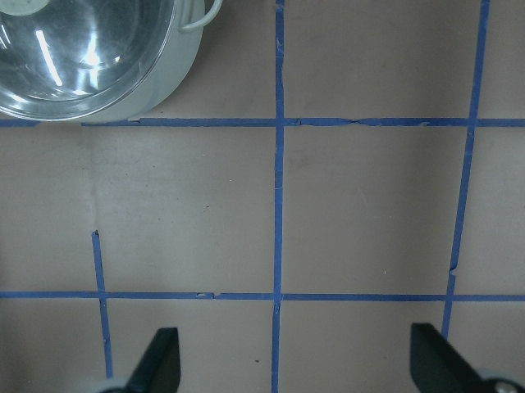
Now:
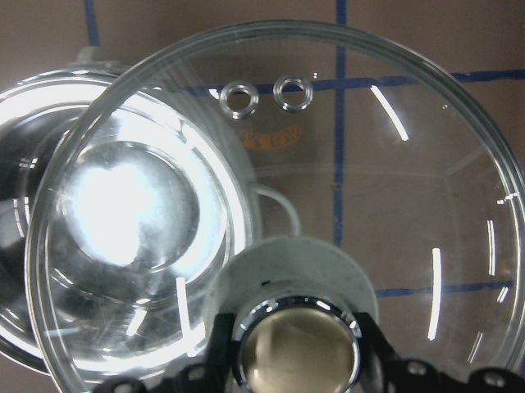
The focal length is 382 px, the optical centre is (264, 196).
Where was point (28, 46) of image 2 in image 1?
out of view
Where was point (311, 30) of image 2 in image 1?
out of view
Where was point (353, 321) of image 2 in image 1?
moved
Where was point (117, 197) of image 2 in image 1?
out of view
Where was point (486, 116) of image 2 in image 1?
out of view
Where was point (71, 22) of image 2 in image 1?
out of view
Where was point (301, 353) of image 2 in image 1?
out of view
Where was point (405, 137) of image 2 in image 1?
out of view
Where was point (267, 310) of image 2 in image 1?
out of view
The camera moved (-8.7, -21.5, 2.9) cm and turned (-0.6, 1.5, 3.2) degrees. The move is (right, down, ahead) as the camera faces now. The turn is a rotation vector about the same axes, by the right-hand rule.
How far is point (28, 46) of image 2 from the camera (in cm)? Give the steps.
Match in image 1: out of view, so can't triangulate
Depth ≈ 36.9 cm
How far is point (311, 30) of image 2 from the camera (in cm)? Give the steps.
Match in image 1: out of view, so can't triangulate
Depth ≈ 18.8 cm
